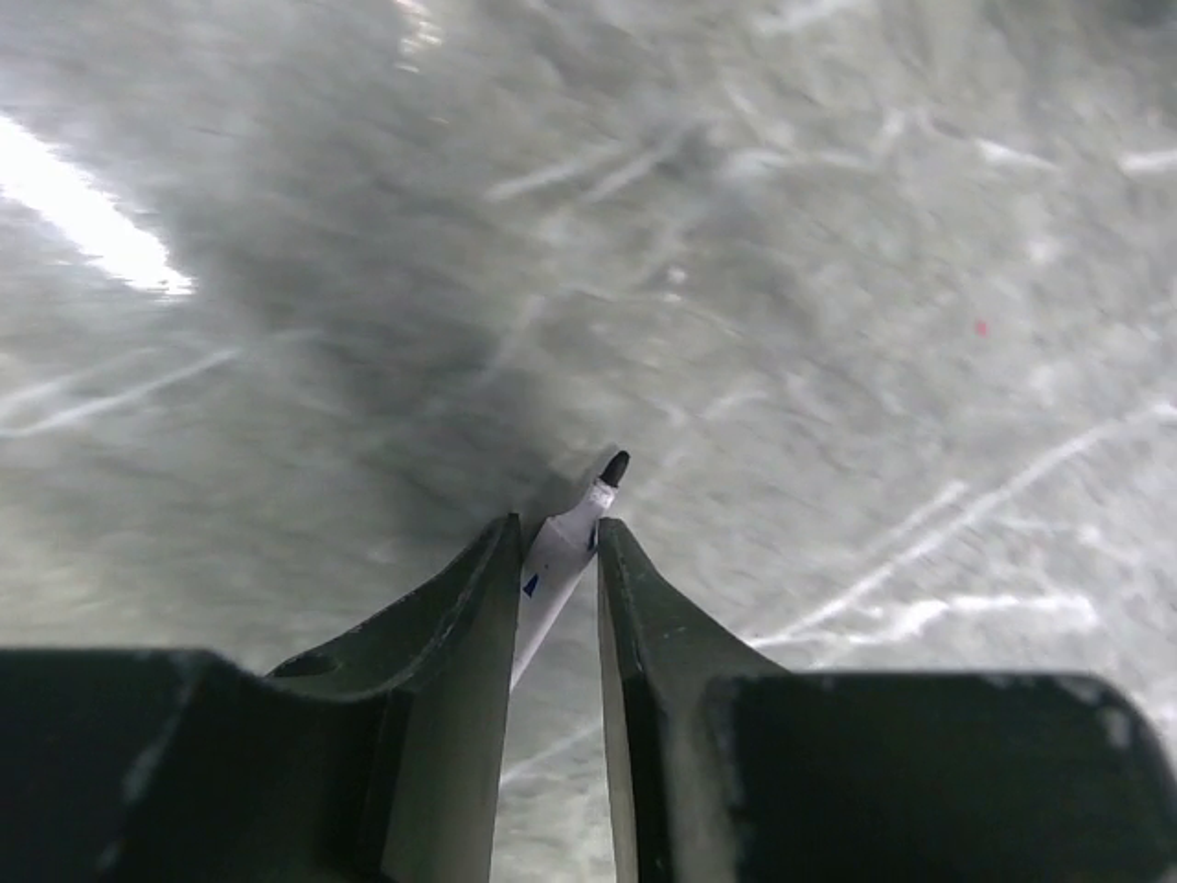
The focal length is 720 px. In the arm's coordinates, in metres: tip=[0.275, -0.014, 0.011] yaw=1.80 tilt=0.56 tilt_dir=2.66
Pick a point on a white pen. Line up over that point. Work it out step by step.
White pen: pixel (561, 552)
Spot straight below the gripper: (557, 531)
Error right in the picture ≈ 0.000 m
Error up in the picture ≈ -0.004 m
Picture right, in the arm's axes = (cos(yaw), sin(yaw)) = (cos(1.80), sin(1.80)) = (-0.227, 0.974)
Picture up, in the arm's axes = (-sin(yaw), cos(yaw)) = (-0.974, -0.227)
Move = error right × picture right + error up × picture up = 0.000 × (-0.227, 0.974) + (-0.004) × (-0.974, -0.227) = (0.004, 0.001) m
Target = tip + move = (0.275, -0.014) + (0.004, 0.001) = (0.279, -0.013) m
Length of the move = √(0.004² + 0.001²) = 0.004 m
Already lined up (within 0.02 m)? 0.004 < 0.02, so yes
